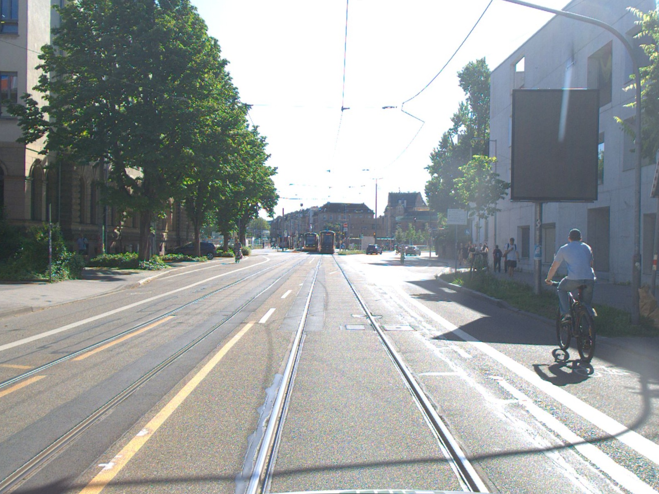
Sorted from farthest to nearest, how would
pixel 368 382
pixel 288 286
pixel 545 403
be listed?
1. pixel 288 286
2. pixel 368 382
3. pixel 545 403

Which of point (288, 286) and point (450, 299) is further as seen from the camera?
point (288, 286)

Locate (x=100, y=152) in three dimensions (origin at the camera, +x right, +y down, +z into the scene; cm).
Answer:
(-1174, -463, 3460)

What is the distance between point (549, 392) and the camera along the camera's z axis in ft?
23.3

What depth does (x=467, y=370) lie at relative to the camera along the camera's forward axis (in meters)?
8.30

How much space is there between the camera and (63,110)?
38103mm

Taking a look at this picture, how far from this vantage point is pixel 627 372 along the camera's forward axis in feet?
28.1

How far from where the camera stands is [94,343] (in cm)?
1047

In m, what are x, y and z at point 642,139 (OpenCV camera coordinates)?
(6.03, -1.98, 12.57)

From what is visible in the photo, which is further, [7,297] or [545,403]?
[7,297]

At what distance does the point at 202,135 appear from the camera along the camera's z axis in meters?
37.8

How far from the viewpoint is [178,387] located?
722 cm

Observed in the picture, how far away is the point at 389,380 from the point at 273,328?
5154 mm

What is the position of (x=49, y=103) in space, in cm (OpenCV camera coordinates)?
(-1675, -820, 4055)

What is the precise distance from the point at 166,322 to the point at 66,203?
32.2 meters

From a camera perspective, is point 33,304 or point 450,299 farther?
point 450,299

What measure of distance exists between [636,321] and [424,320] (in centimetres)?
417

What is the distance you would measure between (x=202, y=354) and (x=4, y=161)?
3335 centimetres

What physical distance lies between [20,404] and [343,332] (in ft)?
21.1

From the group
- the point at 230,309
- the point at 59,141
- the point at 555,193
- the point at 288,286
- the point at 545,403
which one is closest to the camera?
the point at 545,403

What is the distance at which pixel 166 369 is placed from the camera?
27.1 ft

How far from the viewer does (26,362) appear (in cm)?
890

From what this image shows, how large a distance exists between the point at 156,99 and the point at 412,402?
36333 millimetres
